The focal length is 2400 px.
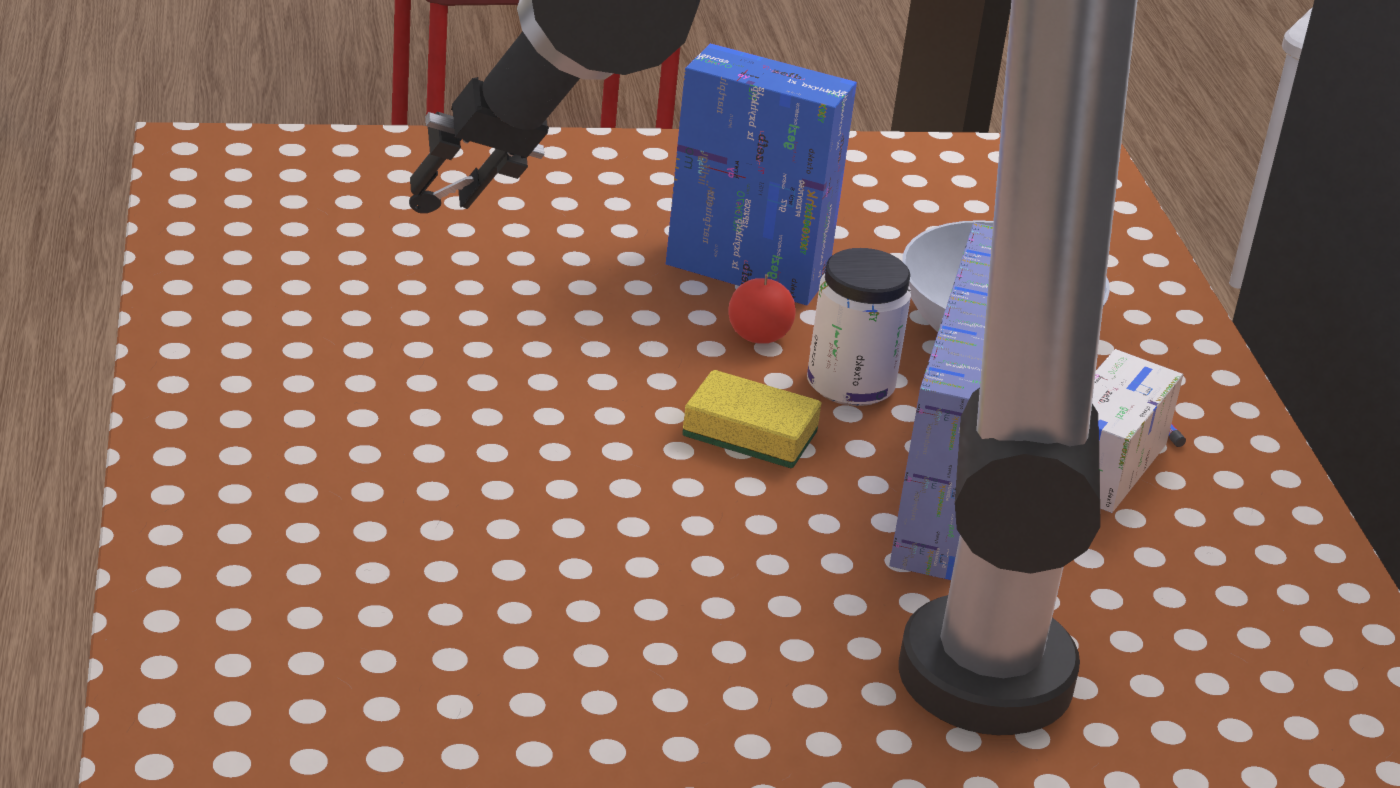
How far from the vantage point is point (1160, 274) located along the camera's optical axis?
237.6cm

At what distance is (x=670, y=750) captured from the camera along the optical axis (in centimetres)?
173.2

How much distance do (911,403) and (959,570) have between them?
399 millimetres

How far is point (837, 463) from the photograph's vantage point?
2052 mm

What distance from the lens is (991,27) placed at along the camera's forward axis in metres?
3.56

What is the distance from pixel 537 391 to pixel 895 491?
327 mm

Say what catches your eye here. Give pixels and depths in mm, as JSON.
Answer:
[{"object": "key", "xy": [433, 199], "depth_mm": 1664}, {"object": "box", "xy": [940, 420], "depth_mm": 1852}]

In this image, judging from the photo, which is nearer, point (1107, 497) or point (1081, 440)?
point (1081, 440)

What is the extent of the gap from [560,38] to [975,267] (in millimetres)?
636

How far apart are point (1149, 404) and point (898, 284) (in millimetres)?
237

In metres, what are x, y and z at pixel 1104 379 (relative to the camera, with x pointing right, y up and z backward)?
(0.347, 0.012, -2.062)

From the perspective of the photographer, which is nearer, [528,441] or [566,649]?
[566,649]

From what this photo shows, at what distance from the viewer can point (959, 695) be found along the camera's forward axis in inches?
69.41

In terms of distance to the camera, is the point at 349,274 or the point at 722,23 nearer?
the point at 349,274

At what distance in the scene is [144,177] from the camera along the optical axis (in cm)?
234.7

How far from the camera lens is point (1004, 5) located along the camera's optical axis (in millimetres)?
3544

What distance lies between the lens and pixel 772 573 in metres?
1.92

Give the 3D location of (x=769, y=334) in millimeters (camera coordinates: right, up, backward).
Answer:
(63, 54, -2173)
